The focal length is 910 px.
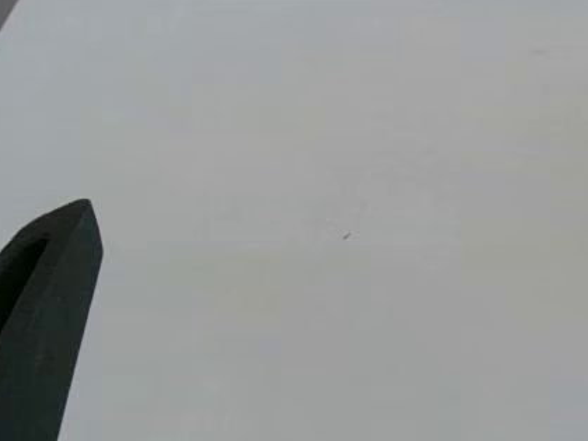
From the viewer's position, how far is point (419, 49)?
60.5 centimetres

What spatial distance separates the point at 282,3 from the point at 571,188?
0.268m

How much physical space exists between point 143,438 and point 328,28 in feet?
1.145

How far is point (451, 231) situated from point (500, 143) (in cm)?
8.6

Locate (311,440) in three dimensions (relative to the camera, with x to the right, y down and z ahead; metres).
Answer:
(0.008, 0.091, 0.370)

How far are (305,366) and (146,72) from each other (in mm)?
264

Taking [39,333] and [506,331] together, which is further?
[506,331]

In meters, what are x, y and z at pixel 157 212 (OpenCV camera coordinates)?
(-0.070, -0.004, 0.482)

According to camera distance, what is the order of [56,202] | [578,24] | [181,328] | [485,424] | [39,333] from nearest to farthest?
1. [39,333]
2. [485,424]
3. [181,328]
4. [56,202]
5. [578,24]

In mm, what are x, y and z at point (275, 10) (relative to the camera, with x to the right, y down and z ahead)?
(-11, -147, 649)

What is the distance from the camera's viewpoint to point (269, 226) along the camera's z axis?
0.472m

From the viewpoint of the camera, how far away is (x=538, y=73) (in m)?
0.582

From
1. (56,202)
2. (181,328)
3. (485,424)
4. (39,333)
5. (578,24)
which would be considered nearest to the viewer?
(39,333)

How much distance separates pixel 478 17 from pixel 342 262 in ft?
0.892

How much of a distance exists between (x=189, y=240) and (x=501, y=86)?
0.764 feet

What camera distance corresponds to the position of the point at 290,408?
384mm

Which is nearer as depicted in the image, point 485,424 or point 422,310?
point 485,424

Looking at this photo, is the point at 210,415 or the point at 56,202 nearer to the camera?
the point at 210,415

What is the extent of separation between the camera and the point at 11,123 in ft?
1.801

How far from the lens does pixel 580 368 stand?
39.4 cm

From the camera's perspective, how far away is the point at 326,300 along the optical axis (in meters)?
0.432

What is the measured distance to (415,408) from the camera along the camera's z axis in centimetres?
38.1

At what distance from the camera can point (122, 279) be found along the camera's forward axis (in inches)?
17.56
